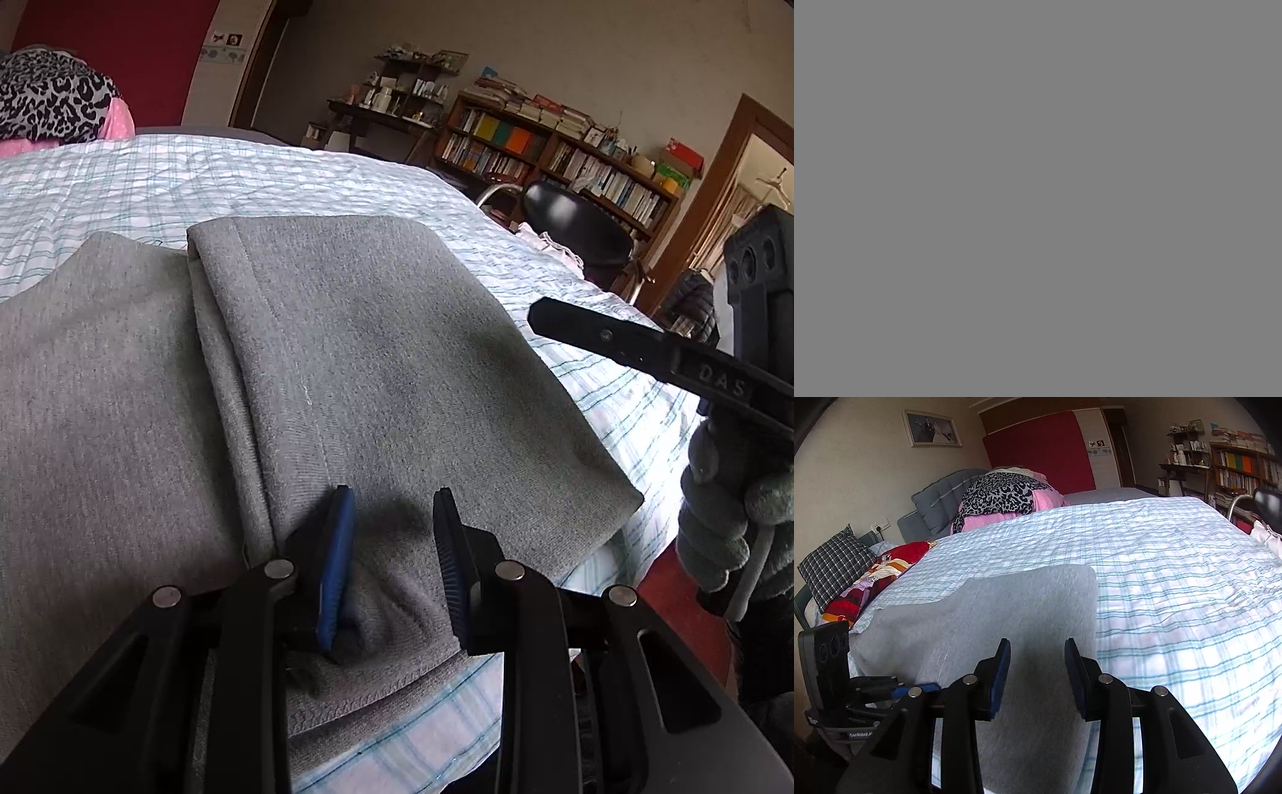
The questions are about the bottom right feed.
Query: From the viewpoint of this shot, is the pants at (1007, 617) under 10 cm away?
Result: No
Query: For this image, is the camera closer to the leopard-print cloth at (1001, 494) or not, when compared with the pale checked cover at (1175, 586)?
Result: No
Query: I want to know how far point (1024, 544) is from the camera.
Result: ~56.6 cm
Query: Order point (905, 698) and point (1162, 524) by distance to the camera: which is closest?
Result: Point (905, 698)
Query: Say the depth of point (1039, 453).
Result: ~274.0 cm
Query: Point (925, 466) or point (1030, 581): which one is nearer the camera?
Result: Point (1030, 581)
